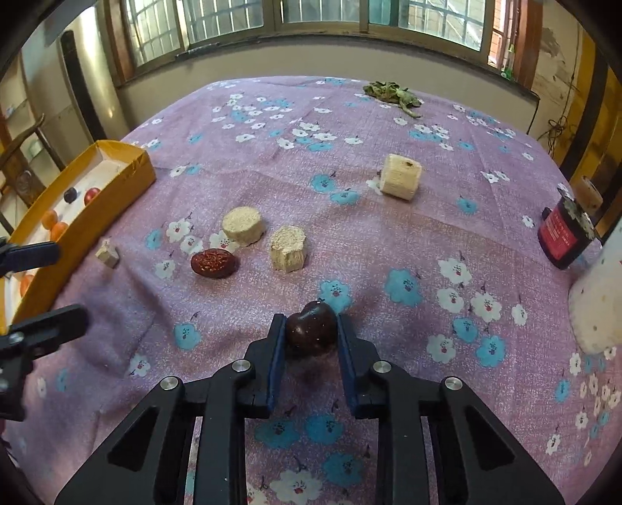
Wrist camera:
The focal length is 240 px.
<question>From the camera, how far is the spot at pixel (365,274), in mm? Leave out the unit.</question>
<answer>147</answer>
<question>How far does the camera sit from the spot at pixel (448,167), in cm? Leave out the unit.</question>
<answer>22.0</answer>
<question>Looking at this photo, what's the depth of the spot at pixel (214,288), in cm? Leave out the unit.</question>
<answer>14.5</answer>
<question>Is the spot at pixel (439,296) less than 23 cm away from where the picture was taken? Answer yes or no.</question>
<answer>Yes.</answer>
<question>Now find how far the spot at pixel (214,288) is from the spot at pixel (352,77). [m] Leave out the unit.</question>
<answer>1.163</answer>
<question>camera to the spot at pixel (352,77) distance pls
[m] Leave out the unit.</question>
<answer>0.869</answer>
